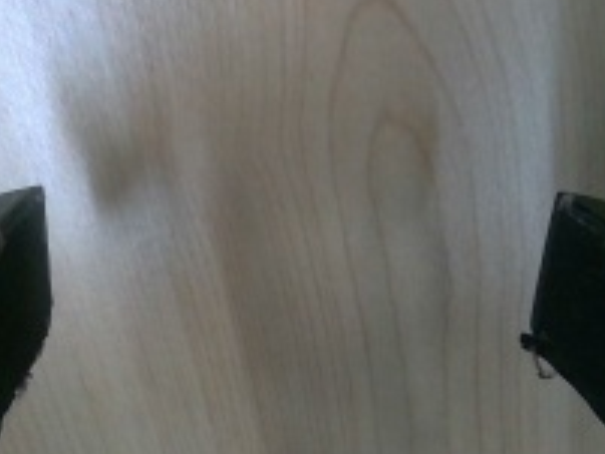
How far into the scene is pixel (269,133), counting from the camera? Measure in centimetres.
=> 12.0
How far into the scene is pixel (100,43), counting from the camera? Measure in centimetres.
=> 11.1
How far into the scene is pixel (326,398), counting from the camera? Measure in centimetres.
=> 14.2
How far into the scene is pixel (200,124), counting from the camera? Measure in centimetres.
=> 11.8
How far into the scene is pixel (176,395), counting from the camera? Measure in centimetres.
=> 13.8
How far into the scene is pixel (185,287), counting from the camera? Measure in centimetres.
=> 12.9
